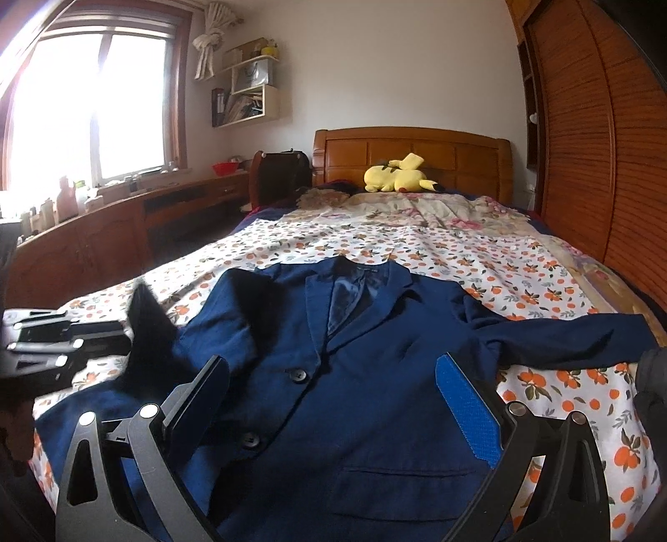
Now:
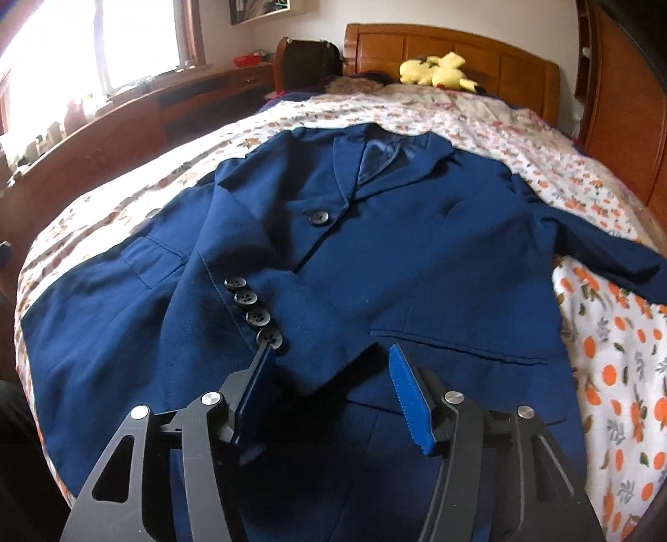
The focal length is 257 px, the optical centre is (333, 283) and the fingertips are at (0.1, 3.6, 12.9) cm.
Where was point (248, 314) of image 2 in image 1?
[252, 464]
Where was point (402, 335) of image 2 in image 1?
[366, 469]
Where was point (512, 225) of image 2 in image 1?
[460, 355]
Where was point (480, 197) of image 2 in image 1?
[433, 331]
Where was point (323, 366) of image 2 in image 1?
[310, 496]
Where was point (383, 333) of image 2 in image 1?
[352, 469]
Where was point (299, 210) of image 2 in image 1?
[281, 367]
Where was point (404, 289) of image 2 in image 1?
[367, 434]
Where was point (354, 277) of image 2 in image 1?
[329, 428]
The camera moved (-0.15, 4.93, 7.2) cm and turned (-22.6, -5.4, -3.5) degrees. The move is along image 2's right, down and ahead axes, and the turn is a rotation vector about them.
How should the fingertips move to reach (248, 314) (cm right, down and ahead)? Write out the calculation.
In image 1: (252, 464)
Lens distortion: too large to triangulate
Estimated depth ≈ 13.7 cm
Right of the camera ≈ -4.7 cm
Down from the camera ≈ 1.7 cm
From the fingertips = (right, down, depth) − fingertips = (-4.7, 1.7, 13.7) − (0.1, 3.6, 12.9) = (-4.8, -1.9, 0.8) cm
Would closing now pinch that exact spot? maybe
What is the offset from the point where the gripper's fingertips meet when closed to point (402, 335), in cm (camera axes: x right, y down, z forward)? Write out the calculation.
In image 1: (366, 469)
Lens distortion: significant, but it mostly cancels in the depth
With the camera's turn undone = (366, 469) rotated by (22.6, 5.4, 3.5) degrees = (377, 347)
Parallax in x = 377 − 402 = -25 px
Pixels from centre = 377 − 333 = 44 px
Depth = (focal length × move right − pixels from centre × move ahead) ÷ parallax = (257 × (-0.15) − 44 × 7.2) ÷ (-25) = (-38.55 − 316.8) ÷ (-25) = -355.35 ÷ (-25) = 14.2 cm
Right of the camera ≈ 4.0 cm
Down from the camera ≈ 3.0 cm
From the fingertips = (right, down, depth) − fingertips = (4.0, 3.0, 14.2) − (0.1, 3.6, 12.9) = (3.9, -0.6, 1.3) cm
Would closing now pinch that exact spot? maybe
